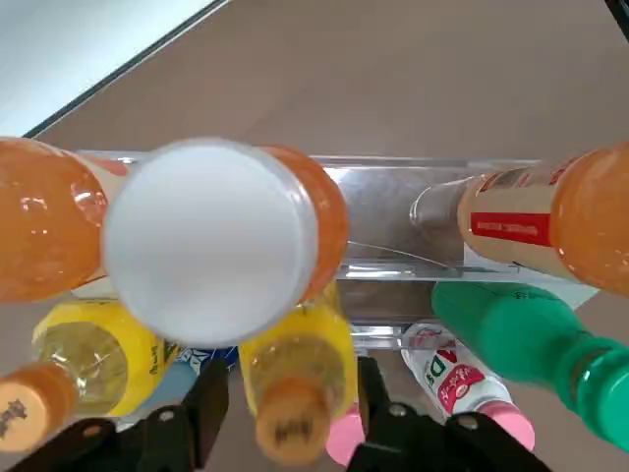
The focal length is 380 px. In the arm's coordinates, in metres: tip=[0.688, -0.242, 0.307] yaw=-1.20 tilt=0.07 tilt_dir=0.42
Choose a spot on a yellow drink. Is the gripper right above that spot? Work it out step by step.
Yellow drink: at (294, 370)
Going straight down, the gripper lands at: (294, 371)
Gap right in the picture ~ 0.001 m
Gap up in the picture ~ 0.005 m
Picture right, in the arm's axes = (cos(yaw), sin(yaw)) = (cos(-1.20), sin(-1.20)) = (0.362, -0.932)
Picture up, in the arm's axes = (-sin(yaw), cos(yaw)) = (0.932, 0.362)
Move = gap right * picture right + gap up * picture up = 0.001 * (0.362, -0.932) + 0.005 * (0.932, 0.362) = (0.005, 0.001) m
New position = tip + move = (0.688, -0.242) + (0.005, 0.001) = (0.693, -0.241) m
Length of the move = sqrt(0.005**2 + 0.001**2) = 0.005 m
Lined up (within 0.02 m)? 0.005 < 0.02, so yes
